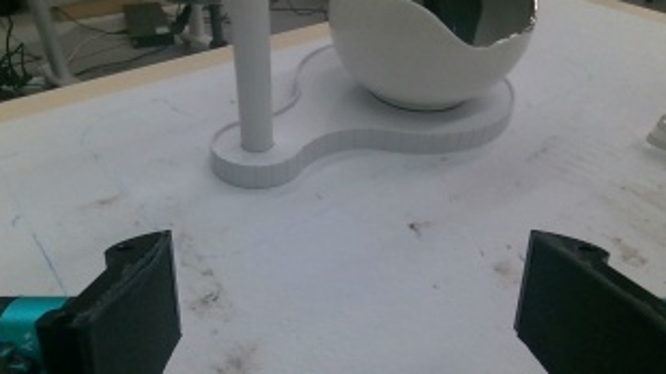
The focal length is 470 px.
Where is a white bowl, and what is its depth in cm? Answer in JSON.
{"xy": [426, 72], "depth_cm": 28.1}
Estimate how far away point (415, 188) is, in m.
0.284
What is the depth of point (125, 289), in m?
0.080
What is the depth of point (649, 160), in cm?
31.8
